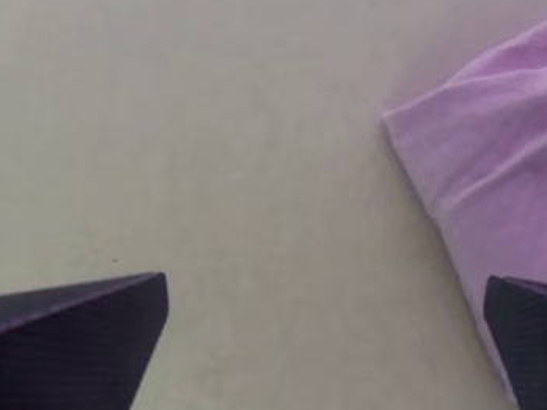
viewer distance to the spot at (272, 145)	9 in
the spot at (208, 35) ↔ the spot at (368, 291) distance	5 in
depth reading for the spot at (208, 35)	10 in
the spot at (282, 387) depth (from camera)	9 in
real distance the spot at (256, 198) to the spot at (503, 203)	4 in
distance between the spot at (282, 387) and the spot at (272, 145)	4 in
